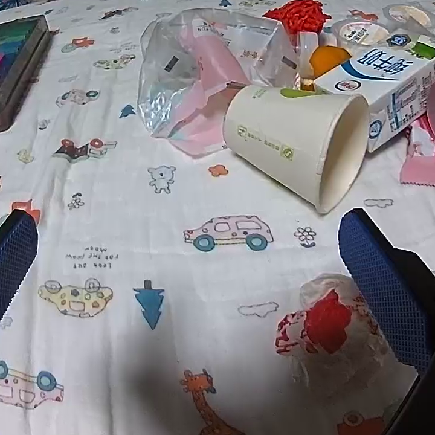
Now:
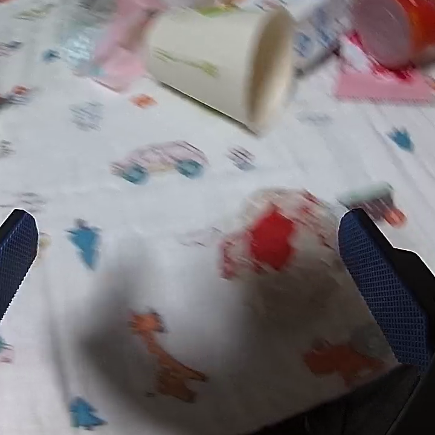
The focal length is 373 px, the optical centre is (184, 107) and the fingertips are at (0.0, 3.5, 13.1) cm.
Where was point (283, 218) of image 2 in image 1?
[340, 305]
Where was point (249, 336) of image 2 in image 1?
[291, 404]
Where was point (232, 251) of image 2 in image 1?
[288, 328]
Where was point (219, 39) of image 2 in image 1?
[297, 122]
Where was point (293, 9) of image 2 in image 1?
[369, 95]
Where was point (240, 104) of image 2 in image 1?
[311, 186]
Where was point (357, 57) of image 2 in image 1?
[425, 143]
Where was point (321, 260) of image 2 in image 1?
[368, 346]
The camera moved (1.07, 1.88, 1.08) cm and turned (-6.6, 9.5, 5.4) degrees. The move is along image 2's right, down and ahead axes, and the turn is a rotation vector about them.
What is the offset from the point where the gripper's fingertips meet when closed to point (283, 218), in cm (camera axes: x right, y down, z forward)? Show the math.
Match in image 1: (340, 305)
Lens distortion: too large to triangulate
Depth by eye ≈ 14.5 cm
Right of the camera ≈ 4.1 cm
Down from the camera ≈ 4.6 cm
Offset = (right, down, depth) - fingertips = (4.1, 4.6, 14.5) - (0.0, 3.5, 13.1) = (4.1, 1.1, 1.4) cm
Between the fingers? maybe
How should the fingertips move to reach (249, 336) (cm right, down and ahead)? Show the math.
Match in image 1: (291, 404)
Lens distortion: too large to triangulate
Depth by eye ≈ 14.8 cm
Right of the camera ≈ 3.1 cm
Down from the camera ≈ 10.7 cm
Offset = (right, down, depth) - fingertips = (3.1, 10.7, 14.8) - (0.0, 3.5, 13.1) = (3.1, 7.2, 1.7) cm
Between the fingers? no
